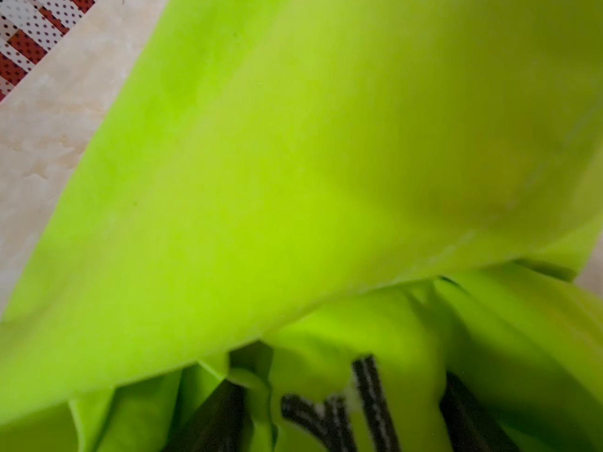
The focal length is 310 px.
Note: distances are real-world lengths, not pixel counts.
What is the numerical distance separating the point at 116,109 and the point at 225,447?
0.09 meters

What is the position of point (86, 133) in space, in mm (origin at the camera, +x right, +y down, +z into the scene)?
(-167, -69, 271)

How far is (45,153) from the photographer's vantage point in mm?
277

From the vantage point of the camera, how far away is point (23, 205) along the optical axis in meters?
0.26

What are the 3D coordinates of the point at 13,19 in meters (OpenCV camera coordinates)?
(-0.302, -0.207, 0.374)

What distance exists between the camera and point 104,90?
28.4 cm

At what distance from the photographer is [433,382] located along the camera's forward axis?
71 mm

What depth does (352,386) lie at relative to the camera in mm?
70

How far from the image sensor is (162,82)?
0.287 feet

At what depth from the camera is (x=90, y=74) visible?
29.9cm

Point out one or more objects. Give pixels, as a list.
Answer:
- cloth (327, 139)

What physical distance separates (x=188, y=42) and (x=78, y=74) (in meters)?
0.29

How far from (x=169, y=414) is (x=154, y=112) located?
78mm

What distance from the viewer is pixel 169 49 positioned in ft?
0.28
